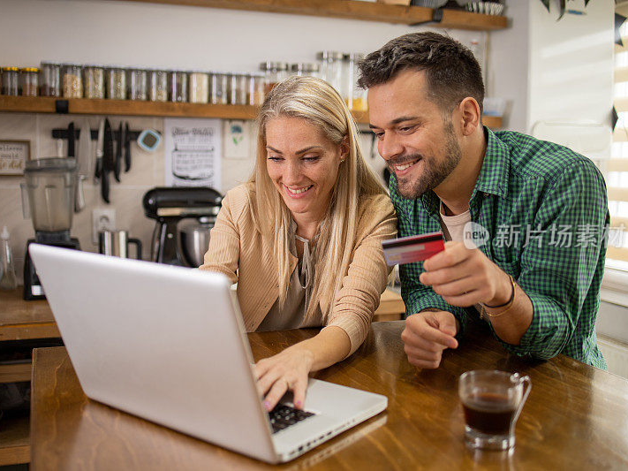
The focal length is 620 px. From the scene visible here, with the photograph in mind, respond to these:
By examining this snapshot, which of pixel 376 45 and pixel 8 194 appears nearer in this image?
pixel 8 194

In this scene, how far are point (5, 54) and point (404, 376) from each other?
2.24m

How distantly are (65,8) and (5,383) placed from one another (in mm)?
1534

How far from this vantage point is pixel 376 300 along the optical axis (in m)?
1.38

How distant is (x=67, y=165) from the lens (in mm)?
2442

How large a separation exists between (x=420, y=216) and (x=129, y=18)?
177 centimetres

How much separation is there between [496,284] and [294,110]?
688 mm

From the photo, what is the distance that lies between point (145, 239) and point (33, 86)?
780mm

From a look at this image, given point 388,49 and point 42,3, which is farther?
point 42,3

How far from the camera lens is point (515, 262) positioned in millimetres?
1409

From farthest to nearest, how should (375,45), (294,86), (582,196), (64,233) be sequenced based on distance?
(375,45), (64,233), (294,86), (582,196)

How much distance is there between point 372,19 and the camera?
9.75 feet

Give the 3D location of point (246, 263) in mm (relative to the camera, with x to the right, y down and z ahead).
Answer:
(-177, 75, 1625)

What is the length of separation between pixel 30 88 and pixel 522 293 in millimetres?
2110

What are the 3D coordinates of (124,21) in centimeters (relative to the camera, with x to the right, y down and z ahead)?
(-82, -92, 264)

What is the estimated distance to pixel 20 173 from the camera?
8.47 feet

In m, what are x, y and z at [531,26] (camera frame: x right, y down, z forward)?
(1.03, -0.98, 2.92)

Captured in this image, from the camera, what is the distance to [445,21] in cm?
293

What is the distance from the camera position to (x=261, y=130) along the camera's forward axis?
1.61 metres

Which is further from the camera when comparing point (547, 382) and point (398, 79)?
point (398, 79)

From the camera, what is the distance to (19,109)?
2.41 metres

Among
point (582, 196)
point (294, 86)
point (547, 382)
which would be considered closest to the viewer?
point (547, 382)

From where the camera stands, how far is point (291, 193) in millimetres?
1546
